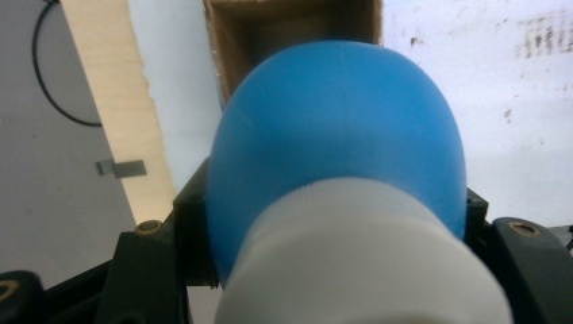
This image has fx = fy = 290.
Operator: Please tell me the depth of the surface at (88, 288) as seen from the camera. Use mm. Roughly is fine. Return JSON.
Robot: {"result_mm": 82}
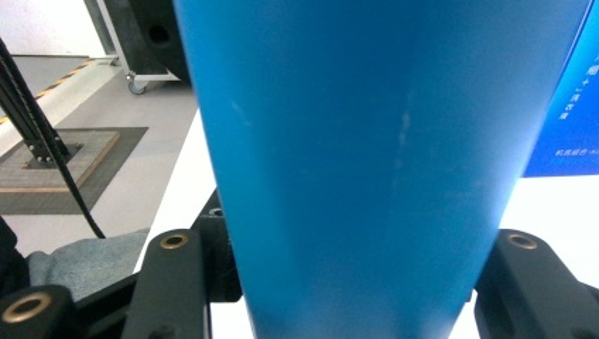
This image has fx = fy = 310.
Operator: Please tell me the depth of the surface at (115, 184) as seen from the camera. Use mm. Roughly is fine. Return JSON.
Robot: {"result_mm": 1230}
